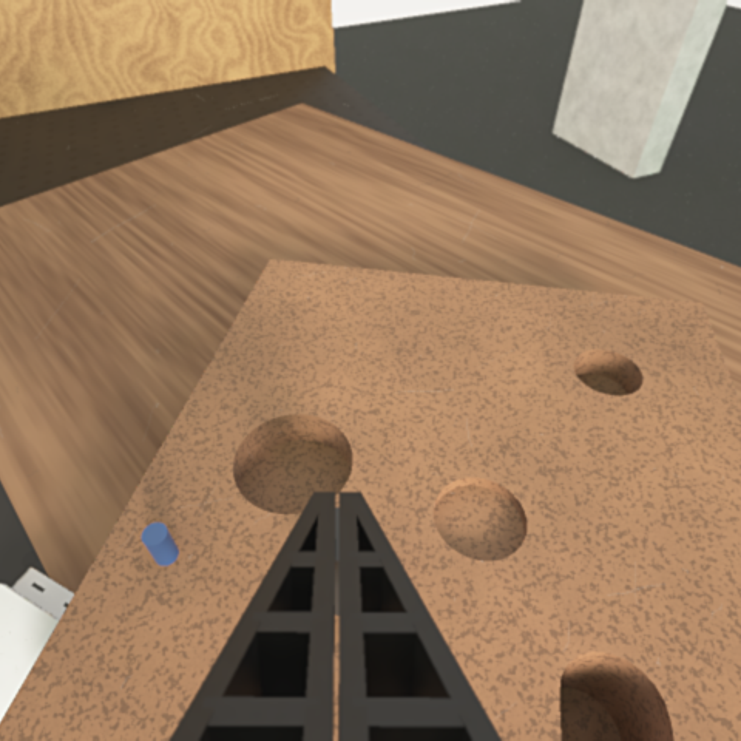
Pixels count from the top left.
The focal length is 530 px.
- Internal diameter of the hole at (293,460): 0.040 m
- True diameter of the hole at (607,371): 0.024 m
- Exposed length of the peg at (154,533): 0.012 m
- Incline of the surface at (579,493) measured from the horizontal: 0 deg
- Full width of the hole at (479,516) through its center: 0.027 m
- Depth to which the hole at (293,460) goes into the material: 0.015 m
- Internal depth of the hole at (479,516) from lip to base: 0.005 m
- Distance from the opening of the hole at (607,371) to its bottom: 0.014 m
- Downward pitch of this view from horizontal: 45 deg
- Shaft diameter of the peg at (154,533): 0.007 m
